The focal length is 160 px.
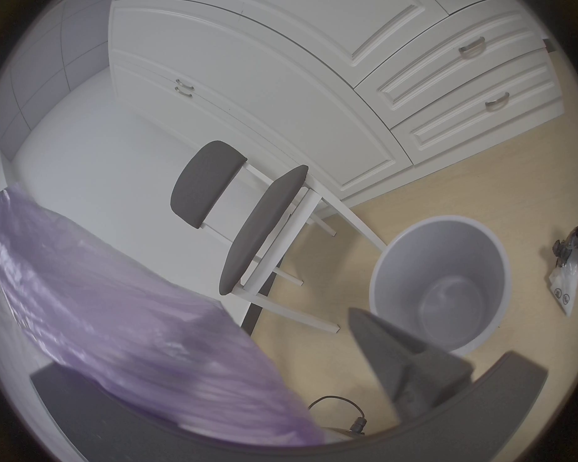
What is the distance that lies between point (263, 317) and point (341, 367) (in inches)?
26.59

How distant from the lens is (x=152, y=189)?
0.87 m

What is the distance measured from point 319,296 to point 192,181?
0.77m

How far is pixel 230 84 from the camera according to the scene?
1.551ft

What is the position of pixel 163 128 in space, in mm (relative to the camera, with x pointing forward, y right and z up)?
(767, -818, 669)

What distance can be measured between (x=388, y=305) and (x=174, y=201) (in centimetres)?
81.9

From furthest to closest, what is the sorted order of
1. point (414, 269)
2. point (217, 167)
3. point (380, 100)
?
point (217, 167) → point (380, 100) → point (414, 269)

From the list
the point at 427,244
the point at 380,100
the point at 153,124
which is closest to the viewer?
the point at 427,244

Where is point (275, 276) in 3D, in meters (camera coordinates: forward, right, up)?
(1.188, -0.103, -0.344)

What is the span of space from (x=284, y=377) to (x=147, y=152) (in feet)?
5.03

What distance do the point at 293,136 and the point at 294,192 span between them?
15.69 inches

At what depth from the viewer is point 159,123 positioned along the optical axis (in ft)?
2.41

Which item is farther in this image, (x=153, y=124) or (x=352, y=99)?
(x=153, y=124)

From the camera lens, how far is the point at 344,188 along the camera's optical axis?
76.6 cm

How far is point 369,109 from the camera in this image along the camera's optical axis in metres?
0.42

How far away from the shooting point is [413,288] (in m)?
0.32

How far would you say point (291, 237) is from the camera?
0.40 metres

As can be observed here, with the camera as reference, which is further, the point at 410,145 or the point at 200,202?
the point at 200,202

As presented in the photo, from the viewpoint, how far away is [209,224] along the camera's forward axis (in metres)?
1.04

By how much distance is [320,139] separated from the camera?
590 millimetres

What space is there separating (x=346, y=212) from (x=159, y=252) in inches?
41.94

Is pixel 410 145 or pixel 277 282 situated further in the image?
pixel 277 282

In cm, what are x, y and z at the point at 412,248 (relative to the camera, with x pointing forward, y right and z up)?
(27.8, 24.8, -3.5)
